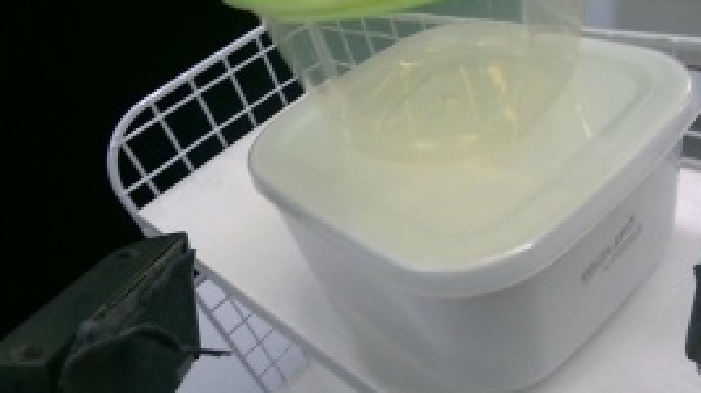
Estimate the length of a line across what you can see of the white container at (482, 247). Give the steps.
Real size ≈ 12.3 cm
Edge pixels: (311, 267), (675, 181)
Apparent size = √((675 − 311)² + (267 − 181)²) = 374 px
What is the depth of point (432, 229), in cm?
14.6
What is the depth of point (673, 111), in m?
0.157
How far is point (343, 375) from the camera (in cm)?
20.7
